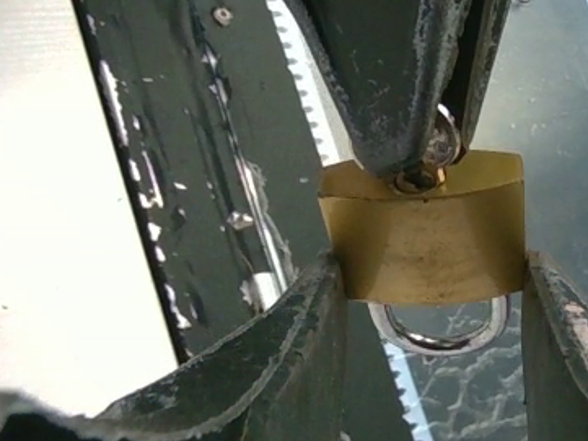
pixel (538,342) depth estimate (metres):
0.105
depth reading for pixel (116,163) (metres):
0.390
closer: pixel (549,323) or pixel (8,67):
pixel (549,323)
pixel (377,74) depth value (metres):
0.107
